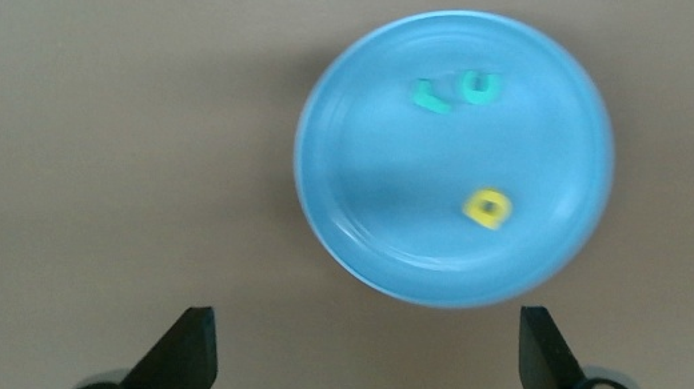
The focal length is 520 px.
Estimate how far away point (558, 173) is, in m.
0.344
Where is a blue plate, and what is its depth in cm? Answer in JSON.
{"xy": [455, 151], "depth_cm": 34.7}
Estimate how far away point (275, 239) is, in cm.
36.7
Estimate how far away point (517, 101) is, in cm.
33.9
